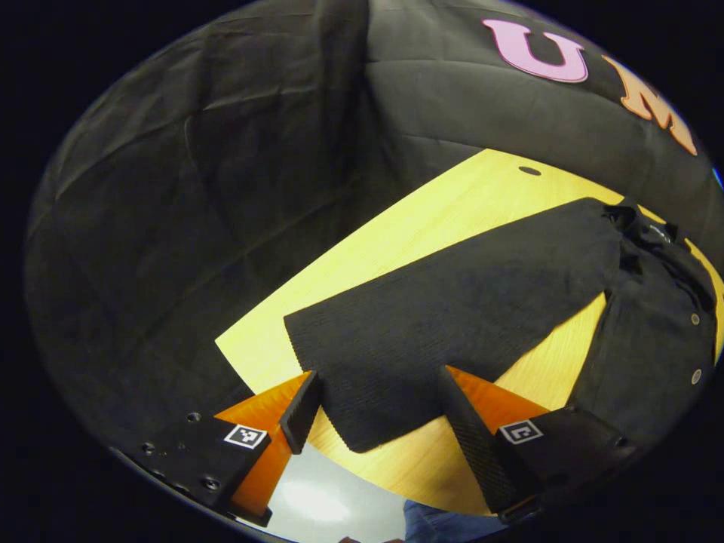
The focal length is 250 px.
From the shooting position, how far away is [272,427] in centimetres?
7.1

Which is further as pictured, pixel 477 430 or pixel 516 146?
pixel 516 146

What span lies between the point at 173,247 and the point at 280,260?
10.54 inches

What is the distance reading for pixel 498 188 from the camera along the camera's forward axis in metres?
0.297

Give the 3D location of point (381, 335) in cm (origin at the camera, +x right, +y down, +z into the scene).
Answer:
(1.3, 4.9, 15.5)

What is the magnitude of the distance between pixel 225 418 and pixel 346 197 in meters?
0.686

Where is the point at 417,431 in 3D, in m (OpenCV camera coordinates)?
(0.029, 0.103, 0.104)

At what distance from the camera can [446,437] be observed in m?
0.098

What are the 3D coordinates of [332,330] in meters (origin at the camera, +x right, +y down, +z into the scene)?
(-0.021, 0.047, 0.163)

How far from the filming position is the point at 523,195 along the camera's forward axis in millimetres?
276

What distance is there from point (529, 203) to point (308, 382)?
1.136 ft

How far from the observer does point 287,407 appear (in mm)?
90

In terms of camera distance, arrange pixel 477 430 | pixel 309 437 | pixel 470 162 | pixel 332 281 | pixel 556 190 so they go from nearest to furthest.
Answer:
pixel 477 430
pixel 309 437
pixel 332 281
pixel 556 190
pixel 470 162

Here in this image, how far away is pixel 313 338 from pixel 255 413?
3.27 inches

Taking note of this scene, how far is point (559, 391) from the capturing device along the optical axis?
98mm

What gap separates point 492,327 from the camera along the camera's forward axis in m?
0.145

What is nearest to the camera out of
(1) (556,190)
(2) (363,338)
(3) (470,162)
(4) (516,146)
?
(2) (363,338)

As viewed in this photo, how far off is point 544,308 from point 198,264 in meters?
0.515

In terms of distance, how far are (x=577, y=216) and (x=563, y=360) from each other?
0.258m

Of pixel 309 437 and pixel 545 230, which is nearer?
pixel 309 437

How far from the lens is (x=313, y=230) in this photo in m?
0.611

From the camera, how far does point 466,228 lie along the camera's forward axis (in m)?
0.229

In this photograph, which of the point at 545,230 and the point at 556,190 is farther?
the point at 556,190
